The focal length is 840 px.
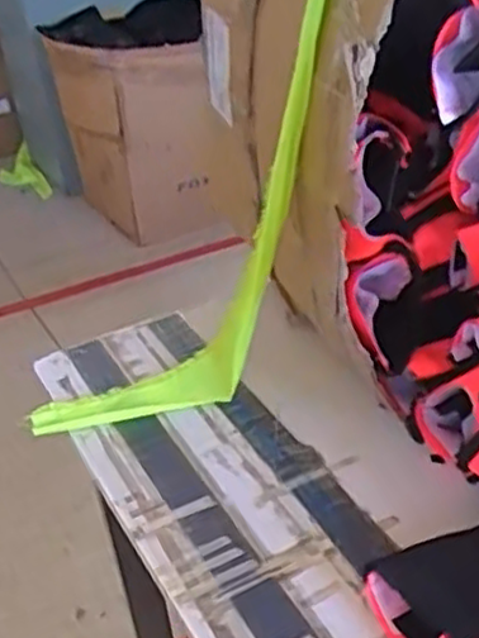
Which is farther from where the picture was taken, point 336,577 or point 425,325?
point 425,325

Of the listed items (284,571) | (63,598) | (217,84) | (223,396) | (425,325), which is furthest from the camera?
(63,598)

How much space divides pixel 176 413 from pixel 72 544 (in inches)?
37.99

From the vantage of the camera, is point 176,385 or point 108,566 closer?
point 176,385

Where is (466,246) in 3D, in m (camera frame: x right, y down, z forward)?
(0.192, -0.062, 0.708)

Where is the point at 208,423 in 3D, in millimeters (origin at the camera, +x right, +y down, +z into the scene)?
(-29, 100, 801)

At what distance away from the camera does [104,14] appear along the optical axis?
2756 millimetres

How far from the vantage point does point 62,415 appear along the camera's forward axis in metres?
0.818

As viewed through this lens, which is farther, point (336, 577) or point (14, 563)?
point (14, 563)

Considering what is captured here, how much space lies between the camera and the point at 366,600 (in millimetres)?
579

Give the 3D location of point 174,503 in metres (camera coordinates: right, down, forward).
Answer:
(-0.056, 0.158, 0.719)

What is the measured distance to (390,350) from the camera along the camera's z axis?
2.331 feet

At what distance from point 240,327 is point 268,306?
10.6cm

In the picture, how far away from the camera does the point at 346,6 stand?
609mm

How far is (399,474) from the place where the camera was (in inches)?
28.11

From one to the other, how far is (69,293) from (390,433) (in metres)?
1.841

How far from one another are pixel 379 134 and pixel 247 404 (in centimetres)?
30.3

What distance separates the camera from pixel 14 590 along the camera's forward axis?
1.591 m

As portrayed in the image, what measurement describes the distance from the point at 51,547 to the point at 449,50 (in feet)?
4.347

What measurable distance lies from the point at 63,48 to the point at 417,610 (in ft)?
7.347

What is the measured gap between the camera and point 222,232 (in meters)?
2.774

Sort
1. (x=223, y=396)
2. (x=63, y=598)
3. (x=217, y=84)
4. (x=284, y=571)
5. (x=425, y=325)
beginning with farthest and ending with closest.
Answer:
(x=63, y=598)
(x=217, y=84)
(x=223, y=396)
(x=425, y=325)
(x=284, y=571)

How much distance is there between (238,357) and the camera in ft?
2.627
